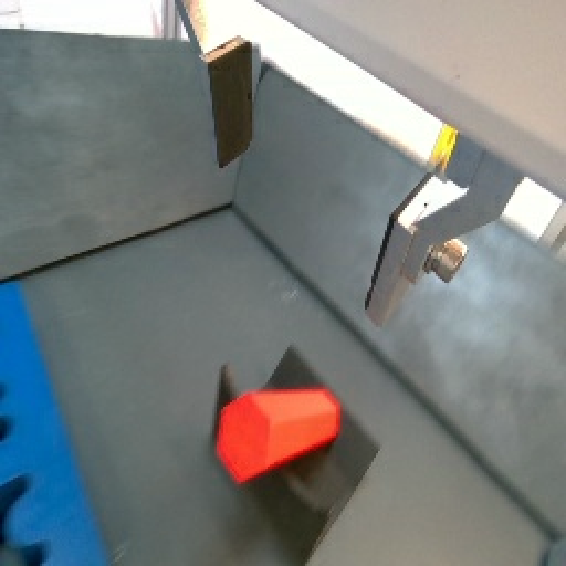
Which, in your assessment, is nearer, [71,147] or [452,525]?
[452,525]

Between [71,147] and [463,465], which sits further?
[71,147]

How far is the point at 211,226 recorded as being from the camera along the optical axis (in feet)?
1.802

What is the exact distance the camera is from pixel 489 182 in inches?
3.28

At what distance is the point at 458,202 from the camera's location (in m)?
0.090

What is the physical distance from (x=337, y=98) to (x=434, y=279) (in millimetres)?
342

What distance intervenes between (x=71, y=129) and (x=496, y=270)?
54.6 cm

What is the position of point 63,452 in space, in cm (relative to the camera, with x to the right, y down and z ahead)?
(-15.1, 8.9, 24.3)

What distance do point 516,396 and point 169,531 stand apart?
37.8 centimetres

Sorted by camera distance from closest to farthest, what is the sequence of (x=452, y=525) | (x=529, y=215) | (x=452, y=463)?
(x=452, y=525)
(x=452, y=463)
(x=529, y=215)

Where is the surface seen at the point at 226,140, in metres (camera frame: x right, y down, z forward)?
(-0.019, -0.042, 0.135)

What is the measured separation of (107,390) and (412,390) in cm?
34.7

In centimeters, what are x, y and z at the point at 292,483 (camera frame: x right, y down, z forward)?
(1.2, 11.1, 25.8)

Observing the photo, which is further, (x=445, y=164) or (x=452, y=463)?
(x=445, y=164)

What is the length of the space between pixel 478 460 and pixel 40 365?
0.446 meters

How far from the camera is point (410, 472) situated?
1.184ft

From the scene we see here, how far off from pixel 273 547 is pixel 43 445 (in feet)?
0.608

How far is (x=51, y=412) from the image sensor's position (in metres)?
0.258

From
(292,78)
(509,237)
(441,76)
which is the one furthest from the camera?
(292,78)

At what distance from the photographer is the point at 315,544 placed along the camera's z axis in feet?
0.847

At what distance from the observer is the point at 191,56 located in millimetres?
549

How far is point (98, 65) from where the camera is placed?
456mm

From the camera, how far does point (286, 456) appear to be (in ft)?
0.768
